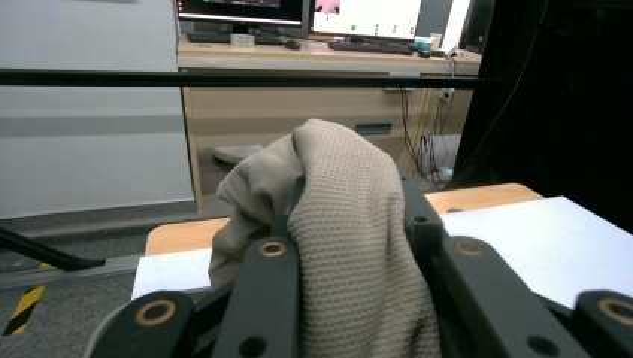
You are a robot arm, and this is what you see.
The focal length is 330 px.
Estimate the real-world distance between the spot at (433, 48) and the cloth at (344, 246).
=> around 2.25 metres
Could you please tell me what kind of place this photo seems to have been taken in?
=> It looks like an office or lab, with computer monitors on a desk in the background.
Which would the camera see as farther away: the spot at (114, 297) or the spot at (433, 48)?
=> the spot at (433, 48)
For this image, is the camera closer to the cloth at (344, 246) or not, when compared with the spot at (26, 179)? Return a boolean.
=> true
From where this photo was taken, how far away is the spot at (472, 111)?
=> around 1.48 metres
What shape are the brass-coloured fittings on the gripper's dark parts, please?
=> They are round, like small rings.
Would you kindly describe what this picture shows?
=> A dark gripper holds a bunched-up beige textured cloth above a table with white sheets on it, with a desk, monitors and hanging cables behind.
